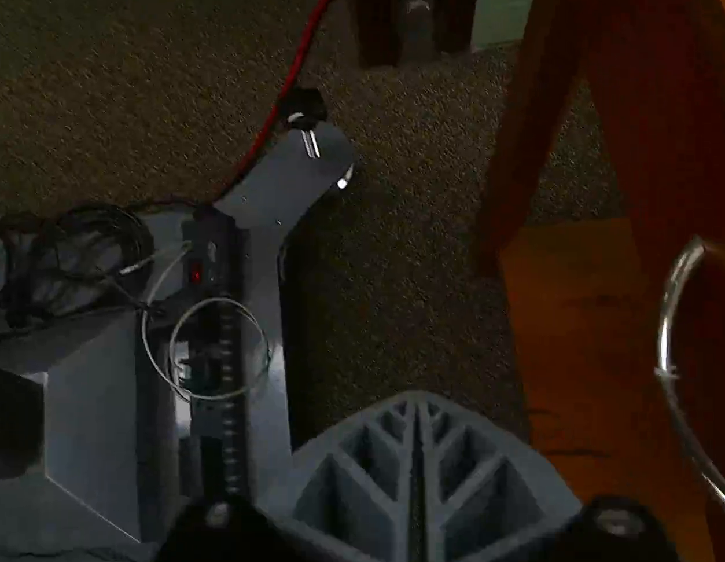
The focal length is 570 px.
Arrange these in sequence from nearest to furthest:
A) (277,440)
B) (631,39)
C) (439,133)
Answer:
(631,39) < (277,440) < (439,133)

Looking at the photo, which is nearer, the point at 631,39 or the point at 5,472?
the point at 631,39

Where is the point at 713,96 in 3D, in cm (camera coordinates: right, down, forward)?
(11.8, -6.2, 17.2)

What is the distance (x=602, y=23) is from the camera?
10.34 inches

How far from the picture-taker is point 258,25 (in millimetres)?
947

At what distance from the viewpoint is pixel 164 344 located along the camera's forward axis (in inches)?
23.79

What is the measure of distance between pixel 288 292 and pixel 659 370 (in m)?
0.637

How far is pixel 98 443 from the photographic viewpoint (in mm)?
555

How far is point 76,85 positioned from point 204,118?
0.824ft

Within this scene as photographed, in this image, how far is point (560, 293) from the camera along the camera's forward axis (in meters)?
0.633

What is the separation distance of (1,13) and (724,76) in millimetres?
1262

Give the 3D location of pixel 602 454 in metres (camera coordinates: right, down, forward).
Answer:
(0.252, 0.187, 0.575)

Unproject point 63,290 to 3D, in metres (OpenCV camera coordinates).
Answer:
(-0.370, 0.014, 0.696)

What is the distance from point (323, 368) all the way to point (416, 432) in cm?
65.8

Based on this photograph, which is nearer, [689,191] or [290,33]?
[689,191]

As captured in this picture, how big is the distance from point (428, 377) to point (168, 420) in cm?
31.6

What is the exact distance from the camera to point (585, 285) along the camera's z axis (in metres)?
0.632

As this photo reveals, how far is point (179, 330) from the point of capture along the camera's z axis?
0.602 metres

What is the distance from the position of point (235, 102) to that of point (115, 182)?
223mm

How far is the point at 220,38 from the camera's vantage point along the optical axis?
3.096 feet

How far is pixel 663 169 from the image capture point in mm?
214

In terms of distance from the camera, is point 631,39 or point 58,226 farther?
point 58,226

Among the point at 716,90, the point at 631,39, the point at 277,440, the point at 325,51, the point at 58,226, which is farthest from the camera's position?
the point at 325,51
